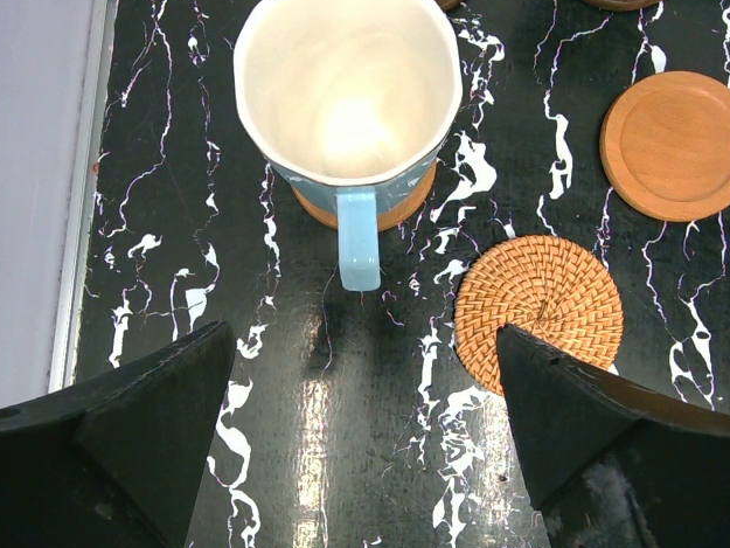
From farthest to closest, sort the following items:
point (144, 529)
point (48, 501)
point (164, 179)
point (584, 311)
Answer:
1. point (164, 179)
2. point (584, 311)
3. point (144, 529)
4. point (48, 501)

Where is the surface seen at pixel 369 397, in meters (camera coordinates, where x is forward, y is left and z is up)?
(0.270, -0.003, -0.074)

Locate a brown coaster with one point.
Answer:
(401, 208)

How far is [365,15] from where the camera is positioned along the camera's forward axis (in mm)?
182

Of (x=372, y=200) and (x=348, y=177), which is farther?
(x=348, y=177)

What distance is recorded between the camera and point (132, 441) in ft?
0.292

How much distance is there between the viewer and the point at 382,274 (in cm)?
27.5

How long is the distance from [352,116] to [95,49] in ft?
0.592

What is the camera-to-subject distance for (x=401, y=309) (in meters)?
0.273

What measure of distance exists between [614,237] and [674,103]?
8.7 centimetres

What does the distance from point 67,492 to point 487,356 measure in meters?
0.227

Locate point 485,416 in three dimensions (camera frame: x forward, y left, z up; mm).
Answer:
(267, -71, -84)

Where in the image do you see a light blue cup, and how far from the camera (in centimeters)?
[342,85], 23.9 centimeters

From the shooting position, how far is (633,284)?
0.268m

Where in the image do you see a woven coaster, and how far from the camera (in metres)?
(539,307), 0.263 metres

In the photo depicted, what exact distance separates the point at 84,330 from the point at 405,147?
22.5cm

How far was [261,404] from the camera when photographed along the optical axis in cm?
27.3

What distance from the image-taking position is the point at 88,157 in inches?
11.40

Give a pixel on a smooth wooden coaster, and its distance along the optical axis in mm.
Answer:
(675, 144), 267 mm

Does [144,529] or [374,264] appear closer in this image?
[144,529]

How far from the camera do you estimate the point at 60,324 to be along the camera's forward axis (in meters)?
0.283
